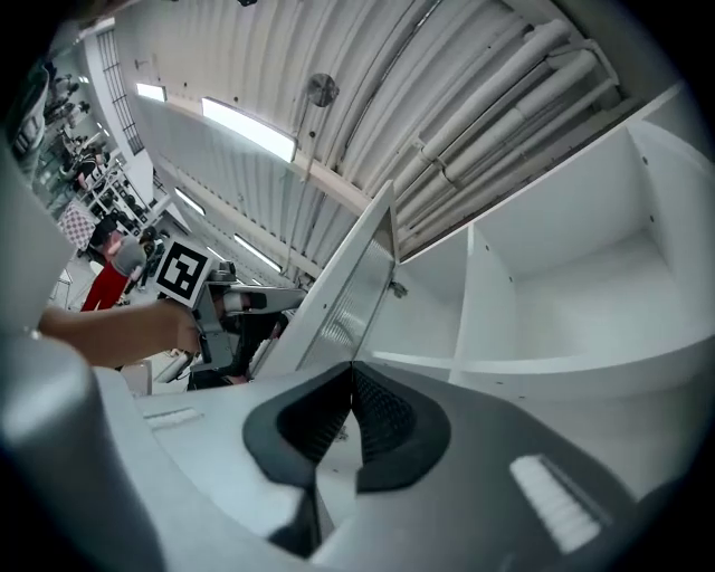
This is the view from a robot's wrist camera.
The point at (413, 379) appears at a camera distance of 7.8 cm.
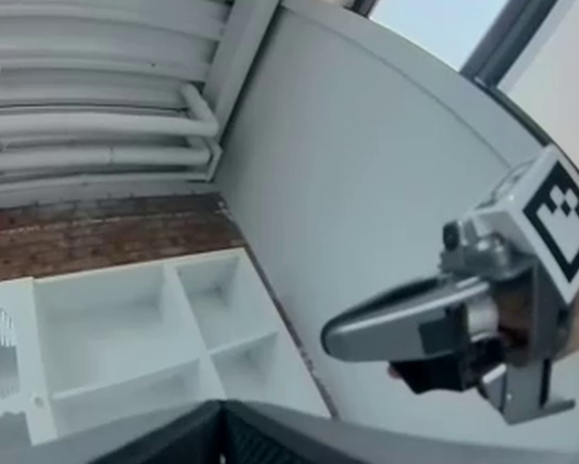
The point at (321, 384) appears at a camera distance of 119.4 cm.
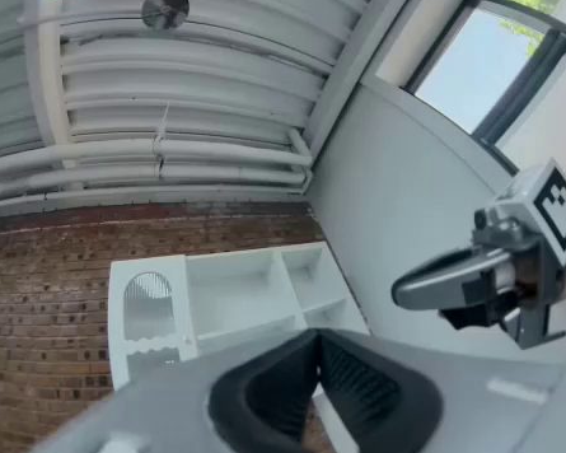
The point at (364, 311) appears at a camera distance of 121.4 cm.
